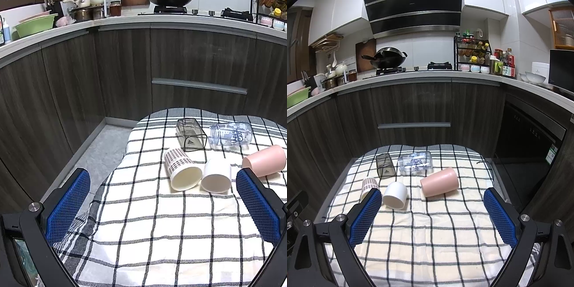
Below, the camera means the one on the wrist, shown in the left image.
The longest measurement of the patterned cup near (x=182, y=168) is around 10.0 centimeters.
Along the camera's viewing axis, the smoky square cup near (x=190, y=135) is 54.1 centimeters out.
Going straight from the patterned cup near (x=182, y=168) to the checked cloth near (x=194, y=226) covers 12.3 centimeters.
